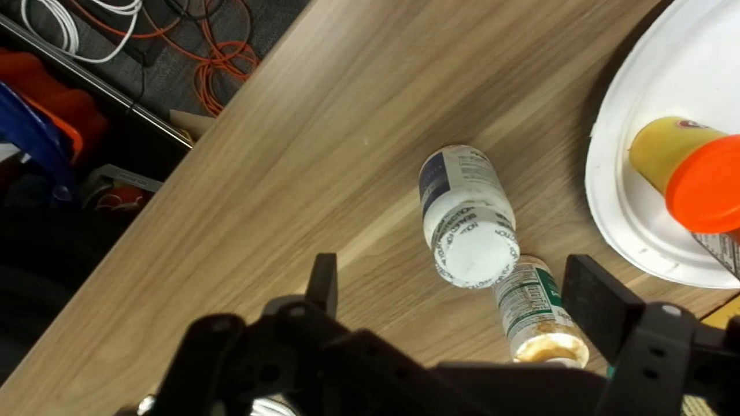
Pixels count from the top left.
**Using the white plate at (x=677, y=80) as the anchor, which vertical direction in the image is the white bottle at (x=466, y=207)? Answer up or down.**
down

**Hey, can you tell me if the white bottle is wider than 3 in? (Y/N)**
N

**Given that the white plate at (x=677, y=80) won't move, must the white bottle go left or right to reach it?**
right

